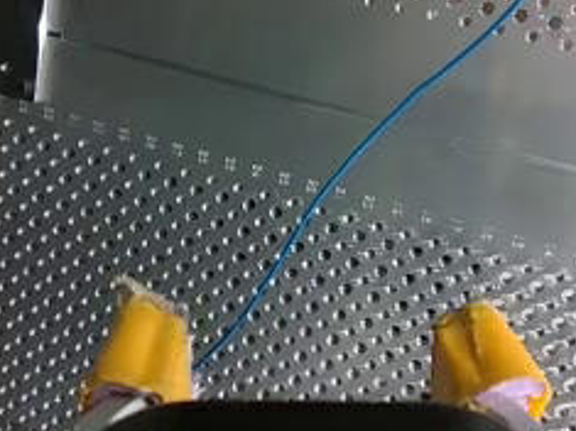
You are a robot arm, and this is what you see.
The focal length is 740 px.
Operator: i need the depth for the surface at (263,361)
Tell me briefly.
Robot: Maybe 540 mm.
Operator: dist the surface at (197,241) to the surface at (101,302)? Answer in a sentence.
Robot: My estimate is 96 mm.
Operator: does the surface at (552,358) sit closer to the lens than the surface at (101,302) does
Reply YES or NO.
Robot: YES
